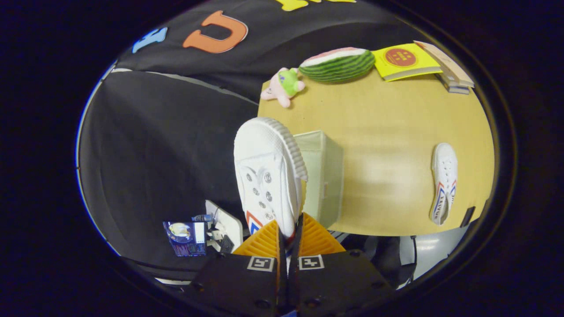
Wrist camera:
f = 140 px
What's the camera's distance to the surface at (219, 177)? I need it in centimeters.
98.4
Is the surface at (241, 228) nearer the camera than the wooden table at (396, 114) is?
No.
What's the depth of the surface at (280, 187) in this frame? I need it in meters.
0.107
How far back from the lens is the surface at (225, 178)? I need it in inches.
40.4
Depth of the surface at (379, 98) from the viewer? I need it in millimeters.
362
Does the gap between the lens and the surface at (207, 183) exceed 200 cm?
No.
